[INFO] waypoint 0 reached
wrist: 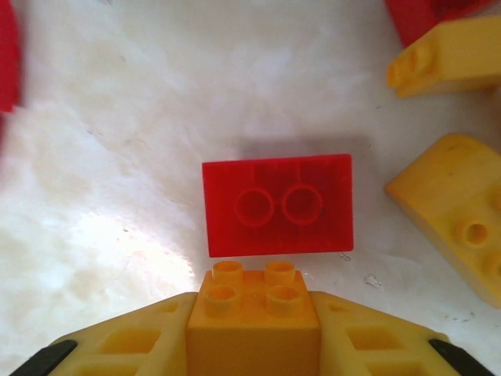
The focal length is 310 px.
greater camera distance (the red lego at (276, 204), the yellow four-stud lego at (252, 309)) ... the red lego
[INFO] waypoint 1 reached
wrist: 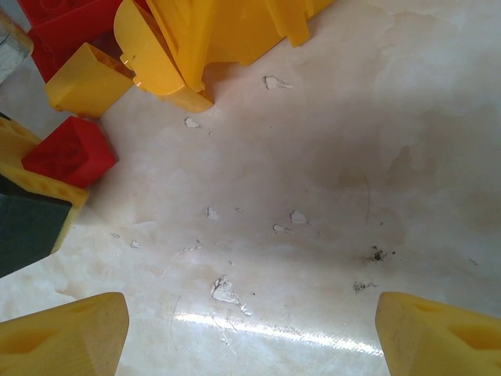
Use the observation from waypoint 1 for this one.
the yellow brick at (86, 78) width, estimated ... 4.2 centimeters
